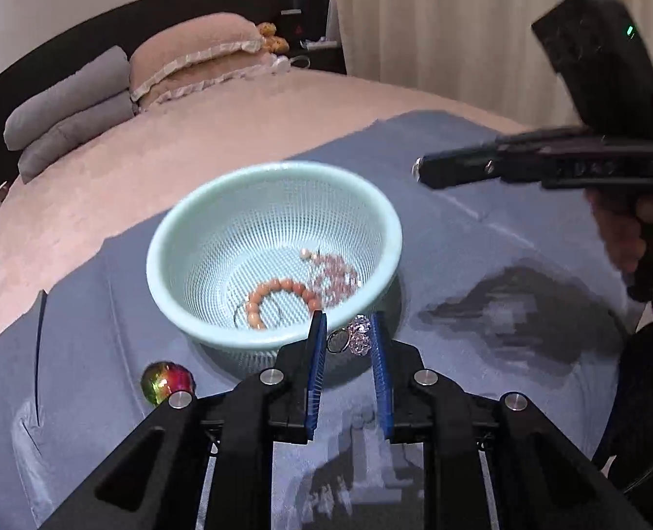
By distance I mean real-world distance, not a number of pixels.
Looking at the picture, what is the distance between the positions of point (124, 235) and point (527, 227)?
0.55m

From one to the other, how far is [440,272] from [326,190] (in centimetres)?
14.7

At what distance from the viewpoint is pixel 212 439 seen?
68 millimetres

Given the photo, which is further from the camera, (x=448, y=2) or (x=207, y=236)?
(x=448, y=2)

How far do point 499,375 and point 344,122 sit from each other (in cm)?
55.1

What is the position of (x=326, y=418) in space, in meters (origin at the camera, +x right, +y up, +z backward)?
(-0.002, -0.118, -0.209)

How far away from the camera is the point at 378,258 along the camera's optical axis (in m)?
0.24

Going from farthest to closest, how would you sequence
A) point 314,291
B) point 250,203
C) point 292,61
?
point 292,61 → point 250,203 → point 314,291

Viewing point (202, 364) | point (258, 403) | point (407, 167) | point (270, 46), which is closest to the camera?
point (258, 403)

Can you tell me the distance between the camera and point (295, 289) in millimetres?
287

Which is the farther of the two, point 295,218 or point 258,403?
point 295,218

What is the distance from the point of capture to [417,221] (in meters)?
0.35

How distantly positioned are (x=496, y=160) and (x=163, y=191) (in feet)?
1.61

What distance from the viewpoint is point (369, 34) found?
122.1cm

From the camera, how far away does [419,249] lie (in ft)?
1.06

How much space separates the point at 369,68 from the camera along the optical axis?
1.36m

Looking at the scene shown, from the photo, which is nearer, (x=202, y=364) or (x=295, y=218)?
(x=202, y=364)

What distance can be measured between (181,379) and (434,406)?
8.70 inches

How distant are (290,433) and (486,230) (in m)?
0.34

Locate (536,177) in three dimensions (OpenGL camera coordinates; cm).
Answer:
(9.5, 3.9, -10.7)

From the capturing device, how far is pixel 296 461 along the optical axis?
0.19 meters

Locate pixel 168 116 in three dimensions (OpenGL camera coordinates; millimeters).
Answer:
(-530, 475, -801)

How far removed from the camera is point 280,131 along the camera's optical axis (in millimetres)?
573
